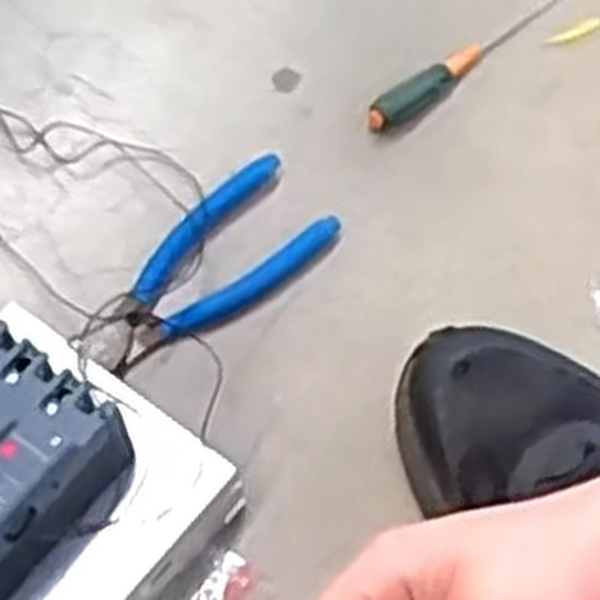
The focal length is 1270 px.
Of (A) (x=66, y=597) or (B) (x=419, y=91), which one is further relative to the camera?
(B) (x=419, y=91)

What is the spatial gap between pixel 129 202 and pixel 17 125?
7.3 cm

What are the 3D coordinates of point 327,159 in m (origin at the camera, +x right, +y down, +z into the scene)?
(0.014, -0.075, 0.693)

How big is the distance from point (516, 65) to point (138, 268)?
24.0 centimetres

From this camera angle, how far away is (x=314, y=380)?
2.147 ft

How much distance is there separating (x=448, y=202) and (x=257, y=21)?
0.15m

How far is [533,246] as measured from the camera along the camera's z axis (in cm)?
69.3

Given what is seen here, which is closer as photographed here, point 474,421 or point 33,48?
point 474,421

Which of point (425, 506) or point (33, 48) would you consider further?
point (33, 48)

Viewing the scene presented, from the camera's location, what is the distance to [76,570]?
568mm

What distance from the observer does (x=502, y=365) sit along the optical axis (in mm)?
610

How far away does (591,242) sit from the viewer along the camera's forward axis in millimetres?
695

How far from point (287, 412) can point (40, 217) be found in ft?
0.55

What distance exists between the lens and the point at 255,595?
60.6cm

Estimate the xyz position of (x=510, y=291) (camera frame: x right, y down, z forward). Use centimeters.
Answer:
(11.1, -0.4, 68.2)

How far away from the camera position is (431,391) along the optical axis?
0.61 meters

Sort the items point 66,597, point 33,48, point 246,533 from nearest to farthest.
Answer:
point 66,597 < point 246,533 < point 33,48

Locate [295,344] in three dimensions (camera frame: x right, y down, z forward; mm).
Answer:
(-3, 23, 659)

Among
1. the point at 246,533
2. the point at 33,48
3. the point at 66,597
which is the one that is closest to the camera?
the point at 66,597

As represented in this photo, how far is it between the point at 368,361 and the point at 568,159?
0.531 ft

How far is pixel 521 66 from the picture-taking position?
72.5 centimetres

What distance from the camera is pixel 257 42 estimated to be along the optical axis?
2.361 ft

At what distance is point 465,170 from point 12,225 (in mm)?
244
